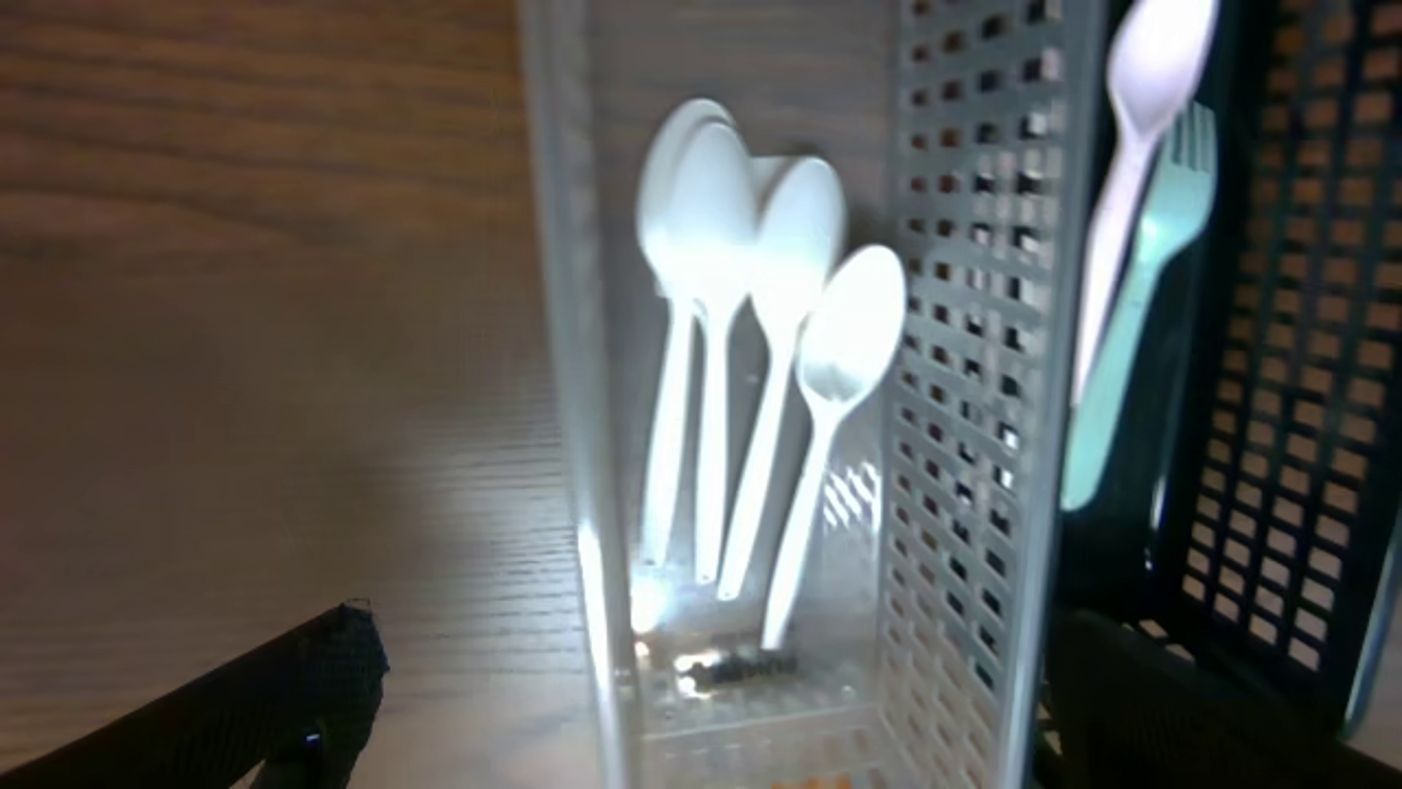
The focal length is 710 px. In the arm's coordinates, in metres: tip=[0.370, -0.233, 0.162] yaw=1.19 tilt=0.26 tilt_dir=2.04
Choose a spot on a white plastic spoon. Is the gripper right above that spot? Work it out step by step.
White plastic spoon: pixel (848, 340)
Where the gripper would land: (622, 369)
Error right in the picture ≈ 0.078 m
Error up in the picture ≈ 0.012 m
Picture right, in the arm's axes = (cos(yaw), sin(yaw)) = (cos(1.19), sin(1.19)) = (0.372, 0.928)
Picture up, in the arm's axes = (-sin(yaw), cos(yaw)) = (-0.928, 0.372)
Move = error right * picture right + error up * picture up = 0.078 * (0.372, 0.928) + 0.012 * (-0.928, 0.372) = (0.018, 0.077) m
Target = tip + move = (0.370, -0.233) + (0.018, 0.077) = (0.388, -0.156) m
Distance to move = sqrt(0.018^2 + 0.077^2) = 0.079 m
Lined up (within 0.02 m)? 0.079 >= 0.02, so no
